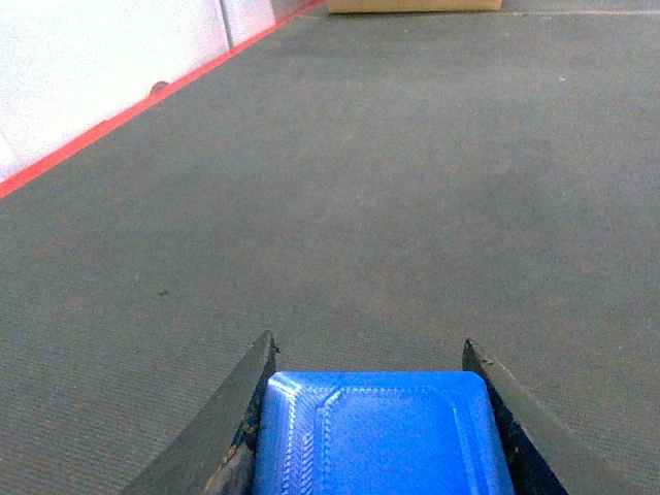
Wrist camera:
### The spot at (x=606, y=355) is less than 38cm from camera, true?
yes

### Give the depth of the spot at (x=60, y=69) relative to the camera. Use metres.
0.570m

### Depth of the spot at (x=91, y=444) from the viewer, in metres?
0.233m

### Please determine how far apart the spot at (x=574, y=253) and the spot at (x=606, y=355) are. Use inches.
4.0in

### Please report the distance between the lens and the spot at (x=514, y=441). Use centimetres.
6.9cm

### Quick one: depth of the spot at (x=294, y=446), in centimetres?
6.9cm

